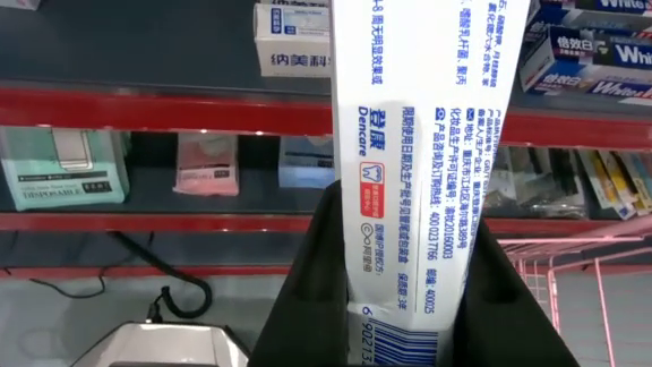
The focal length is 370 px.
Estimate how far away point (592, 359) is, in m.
1.24
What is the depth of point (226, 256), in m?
1.10
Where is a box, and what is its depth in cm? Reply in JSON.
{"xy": [640, 71], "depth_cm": 34.1}
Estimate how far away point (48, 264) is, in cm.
103.4
